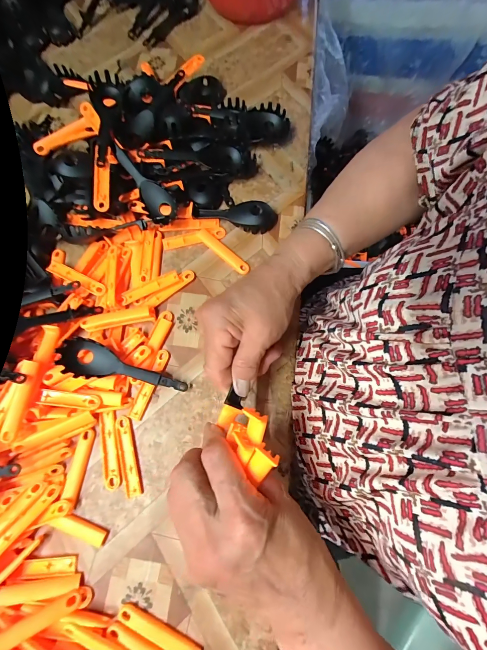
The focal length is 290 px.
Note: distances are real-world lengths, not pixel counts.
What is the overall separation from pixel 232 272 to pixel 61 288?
18.8 centimetres

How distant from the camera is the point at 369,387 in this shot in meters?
0.216

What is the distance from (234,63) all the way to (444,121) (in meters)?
0.359

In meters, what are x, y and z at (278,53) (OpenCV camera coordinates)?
(0.054, -0.417, 0.453)

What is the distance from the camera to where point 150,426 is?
30.4cm

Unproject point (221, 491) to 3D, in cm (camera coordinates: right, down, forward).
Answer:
(-1.4, 10.4, 18.4)

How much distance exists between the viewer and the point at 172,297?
1.114 ft

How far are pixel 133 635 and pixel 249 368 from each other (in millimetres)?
251

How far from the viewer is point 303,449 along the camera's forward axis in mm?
282

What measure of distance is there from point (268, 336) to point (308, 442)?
12.0cm

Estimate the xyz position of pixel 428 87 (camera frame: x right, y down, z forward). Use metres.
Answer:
(0.581, -0.748, 0.927)

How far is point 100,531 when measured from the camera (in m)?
0.278

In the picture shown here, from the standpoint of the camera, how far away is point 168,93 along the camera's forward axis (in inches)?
14.18

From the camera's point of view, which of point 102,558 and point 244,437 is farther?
point 102,558

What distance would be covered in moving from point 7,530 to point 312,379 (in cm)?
30.5

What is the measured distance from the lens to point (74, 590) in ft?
0.853

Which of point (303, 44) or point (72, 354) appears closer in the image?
point (72, 354)

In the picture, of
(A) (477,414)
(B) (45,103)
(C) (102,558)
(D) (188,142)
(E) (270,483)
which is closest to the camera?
(A) (477,414)

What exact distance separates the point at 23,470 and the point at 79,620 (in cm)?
13.6

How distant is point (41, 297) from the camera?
0.314 meters

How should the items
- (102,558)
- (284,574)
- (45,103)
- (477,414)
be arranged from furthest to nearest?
(45,103)
(102,558)
(284,574)
(477,414)

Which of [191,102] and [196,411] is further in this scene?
[191,102]

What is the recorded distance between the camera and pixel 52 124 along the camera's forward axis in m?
0.418
